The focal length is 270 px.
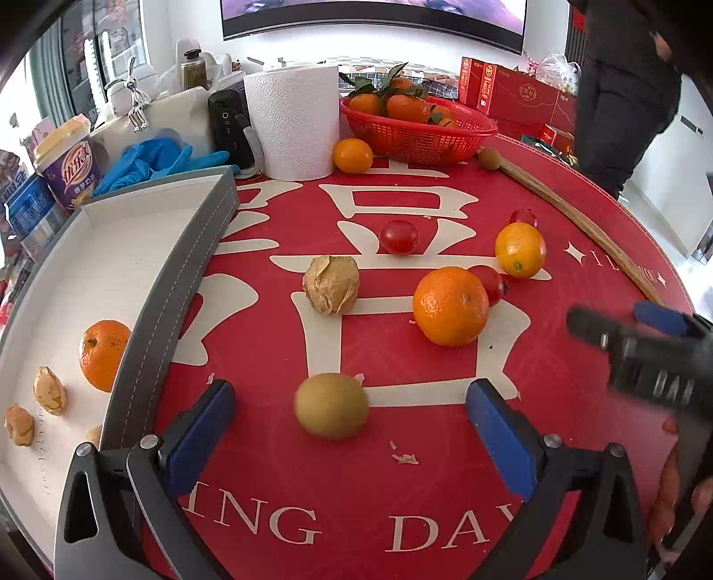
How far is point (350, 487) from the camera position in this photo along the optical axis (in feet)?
0.289

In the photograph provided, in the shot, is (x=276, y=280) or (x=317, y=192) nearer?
(x=276, y=280)

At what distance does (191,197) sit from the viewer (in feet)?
0.594

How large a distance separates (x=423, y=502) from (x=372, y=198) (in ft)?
0.633

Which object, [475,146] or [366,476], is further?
[475,146]

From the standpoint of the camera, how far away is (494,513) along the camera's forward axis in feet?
0.251

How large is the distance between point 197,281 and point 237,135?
150 millimetres

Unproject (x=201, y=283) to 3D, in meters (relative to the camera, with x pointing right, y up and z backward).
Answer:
(-0.089, 0.013, -0.147)

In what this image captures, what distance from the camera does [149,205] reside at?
18.3 cm

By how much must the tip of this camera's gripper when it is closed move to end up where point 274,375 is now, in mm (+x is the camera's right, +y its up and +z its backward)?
(-33, 3, 15)

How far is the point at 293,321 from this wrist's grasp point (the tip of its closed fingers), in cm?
3.8

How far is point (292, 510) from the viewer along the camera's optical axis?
82mm

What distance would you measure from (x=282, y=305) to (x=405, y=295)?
0.064 m

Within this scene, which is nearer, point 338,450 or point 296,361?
point 338,450

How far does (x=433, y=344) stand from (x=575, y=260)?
158 mm

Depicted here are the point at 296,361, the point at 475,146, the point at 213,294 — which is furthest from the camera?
the point at 475,146

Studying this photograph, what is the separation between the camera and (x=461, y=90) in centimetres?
102.7

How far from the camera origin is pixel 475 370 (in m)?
0.116

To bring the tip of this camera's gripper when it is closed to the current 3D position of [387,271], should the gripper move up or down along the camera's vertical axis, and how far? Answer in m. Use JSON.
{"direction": "up", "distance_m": 0.053}

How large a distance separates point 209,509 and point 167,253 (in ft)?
0.535

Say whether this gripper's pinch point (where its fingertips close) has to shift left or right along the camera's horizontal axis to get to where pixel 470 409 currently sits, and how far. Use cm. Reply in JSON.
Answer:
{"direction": "right", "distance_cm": 5.1}

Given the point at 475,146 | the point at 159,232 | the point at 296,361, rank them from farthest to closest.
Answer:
the point at 475,146 → the point at 159,232 → the point at 296,361

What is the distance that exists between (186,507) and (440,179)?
28.6 centimetres

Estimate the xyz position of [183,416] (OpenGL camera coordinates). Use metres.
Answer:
(-0.056, -0.038, -0.075)

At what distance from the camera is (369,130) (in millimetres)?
205

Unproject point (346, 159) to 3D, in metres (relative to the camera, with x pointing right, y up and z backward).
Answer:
(-0.002, 0.117, -0.199)

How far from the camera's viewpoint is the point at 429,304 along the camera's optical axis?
0.109 metres
